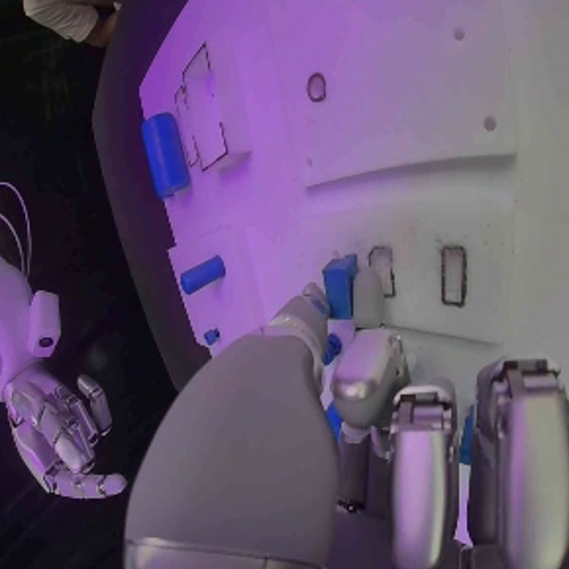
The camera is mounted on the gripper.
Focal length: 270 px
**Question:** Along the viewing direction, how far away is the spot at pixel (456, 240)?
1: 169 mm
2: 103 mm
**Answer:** 2: 103 mm

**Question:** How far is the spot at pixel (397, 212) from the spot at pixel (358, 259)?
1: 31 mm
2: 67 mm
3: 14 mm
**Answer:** 1: 31 mm

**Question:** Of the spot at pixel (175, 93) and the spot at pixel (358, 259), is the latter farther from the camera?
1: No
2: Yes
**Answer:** 1: No

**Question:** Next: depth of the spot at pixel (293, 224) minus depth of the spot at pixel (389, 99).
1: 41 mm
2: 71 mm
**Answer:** 2: 71 mm

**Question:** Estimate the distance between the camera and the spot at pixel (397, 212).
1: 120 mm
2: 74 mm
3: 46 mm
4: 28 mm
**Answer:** 1: 120 mm

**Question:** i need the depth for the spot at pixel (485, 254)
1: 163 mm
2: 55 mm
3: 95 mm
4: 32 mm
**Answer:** 3: 95 mm

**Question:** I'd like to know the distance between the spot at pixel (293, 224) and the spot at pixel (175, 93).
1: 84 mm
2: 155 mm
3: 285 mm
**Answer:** 2: 155 mm

